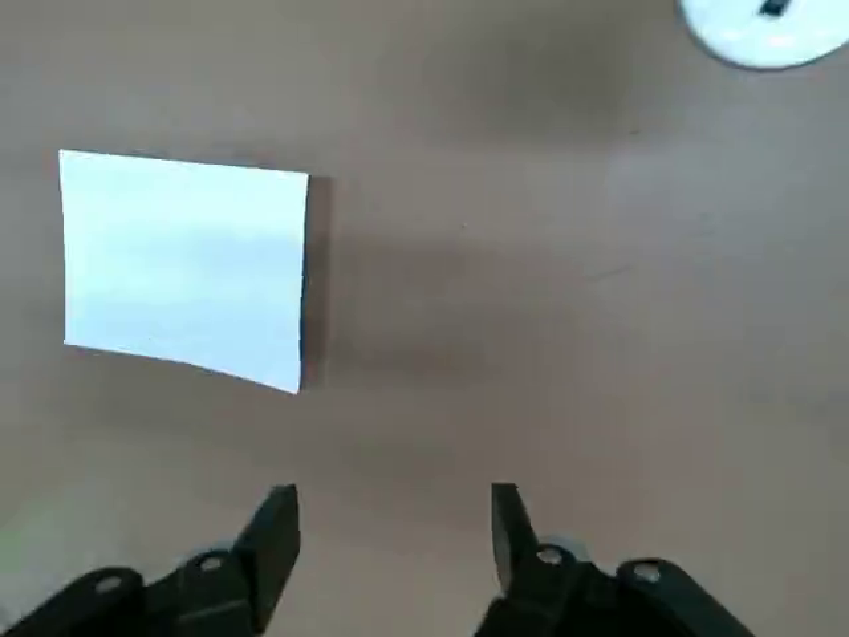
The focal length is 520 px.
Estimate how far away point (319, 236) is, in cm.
47.5
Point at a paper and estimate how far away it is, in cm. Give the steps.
Location: (183, 252)
Edges: (171, 360), (190, 163)
Apparent span = √((190 − 171)² + (360 − 163)²) = 198 px
Actual span ≈ 20.5 cm
Depth = focal length × actual span ÷ apparent span = 520 × 20.5 ÷ 198 = 53.8 cm
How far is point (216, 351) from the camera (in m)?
0.528
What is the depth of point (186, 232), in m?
0.510
